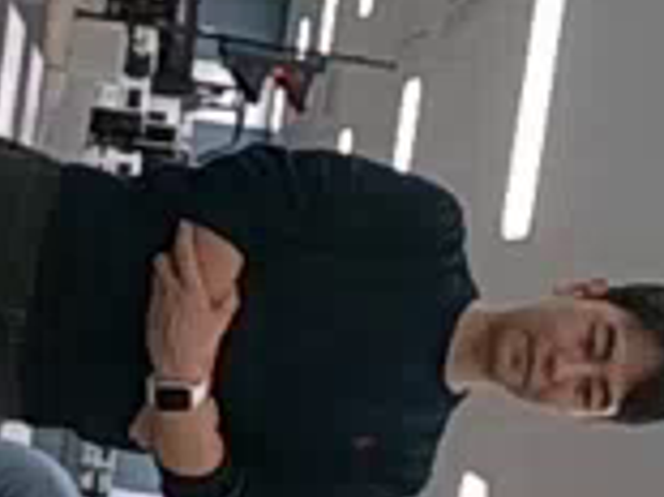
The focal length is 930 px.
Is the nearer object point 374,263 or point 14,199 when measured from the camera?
point 14,199

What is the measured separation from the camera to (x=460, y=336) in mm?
1257

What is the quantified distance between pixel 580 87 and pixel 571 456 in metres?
1.638

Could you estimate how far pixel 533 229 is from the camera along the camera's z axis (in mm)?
4649

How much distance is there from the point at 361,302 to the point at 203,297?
0.735 ft

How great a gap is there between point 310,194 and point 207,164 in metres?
0.130

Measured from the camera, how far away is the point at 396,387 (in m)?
1.211

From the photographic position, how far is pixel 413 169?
7.010 metres

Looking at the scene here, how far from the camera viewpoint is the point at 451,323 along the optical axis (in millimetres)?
1255

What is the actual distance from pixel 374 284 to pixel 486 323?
169 mm

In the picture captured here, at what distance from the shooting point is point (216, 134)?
36.224ft

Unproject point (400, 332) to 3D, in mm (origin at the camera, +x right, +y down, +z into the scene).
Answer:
(80, 107, 1206)

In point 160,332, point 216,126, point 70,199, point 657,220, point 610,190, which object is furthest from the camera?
point 216,126

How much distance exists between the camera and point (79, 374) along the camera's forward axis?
110.6 cm

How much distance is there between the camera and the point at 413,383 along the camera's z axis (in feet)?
4.014

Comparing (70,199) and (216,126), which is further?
(216,126)

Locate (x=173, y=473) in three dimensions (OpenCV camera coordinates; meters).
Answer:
(-0.193, 0.274, 1.105)

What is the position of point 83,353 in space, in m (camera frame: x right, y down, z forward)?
(-0.303, 0.127, 1.099)

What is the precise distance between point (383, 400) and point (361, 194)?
0.261 metres

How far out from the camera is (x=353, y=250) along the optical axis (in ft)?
3.861

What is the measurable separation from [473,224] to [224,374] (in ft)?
14.546

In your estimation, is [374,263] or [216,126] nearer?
[374,263]

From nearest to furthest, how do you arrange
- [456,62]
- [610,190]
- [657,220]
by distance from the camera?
1. [657,220]
2. [610,190]
3. [456,62]
